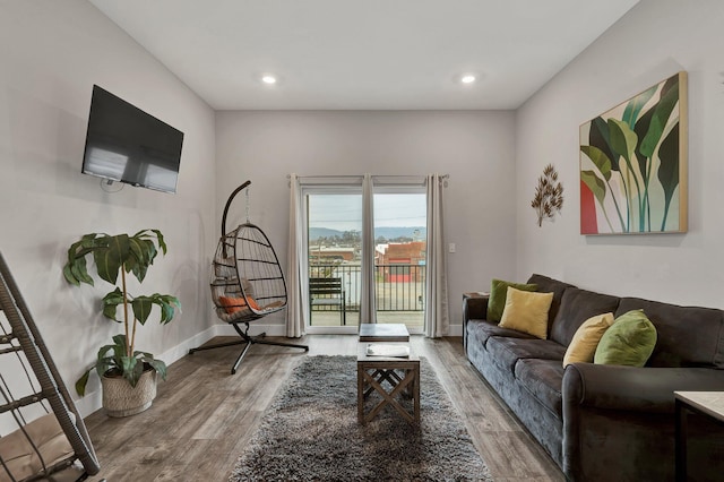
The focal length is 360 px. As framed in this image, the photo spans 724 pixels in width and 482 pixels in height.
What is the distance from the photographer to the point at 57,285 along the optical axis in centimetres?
235

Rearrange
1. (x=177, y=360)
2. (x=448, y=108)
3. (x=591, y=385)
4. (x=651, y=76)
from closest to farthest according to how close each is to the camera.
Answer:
(x=591, y=385)
(x=651, y=76)
(x=177, y=360)
(x=448, y=108)

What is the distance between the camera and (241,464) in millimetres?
1995

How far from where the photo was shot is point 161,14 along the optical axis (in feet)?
8.89

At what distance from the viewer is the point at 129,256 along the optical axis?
7.93 feet

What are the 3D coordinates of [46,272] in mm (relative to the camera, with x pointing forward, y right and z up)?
(2275, -2000, -197)

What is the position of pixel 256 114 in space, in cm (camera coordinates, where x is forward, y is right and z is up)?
(464, -137, 163)

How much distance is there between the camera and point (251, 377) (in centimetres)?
332

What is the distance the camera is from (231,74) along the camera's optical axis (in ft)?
11.9

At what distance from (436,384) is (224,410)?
1.71m

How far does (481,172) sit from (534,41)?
1.81 meters

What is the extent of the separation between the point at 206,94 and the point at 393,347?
11.7 feet

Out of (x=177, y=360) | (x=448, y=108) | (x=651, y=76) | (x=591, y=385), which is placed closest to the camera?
(x=591, y=385)

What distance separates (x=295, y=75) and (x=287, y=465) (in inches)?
133

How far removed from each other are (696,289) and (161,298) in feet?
11.6

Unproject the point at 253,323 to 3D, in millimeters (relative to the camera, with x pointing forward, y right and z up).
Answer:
(4660, -1404, -1066)

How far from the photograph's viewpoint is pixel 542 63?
136 inches

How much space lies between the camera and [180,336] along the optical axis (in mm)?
3873

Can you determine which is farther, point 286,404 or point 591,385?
point 286,404

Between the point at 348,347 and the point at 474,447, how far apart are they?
2.18 meters

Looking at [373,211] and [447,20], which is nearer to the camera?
[447,20]

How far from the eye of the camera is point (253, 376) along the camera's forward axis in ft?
11.0
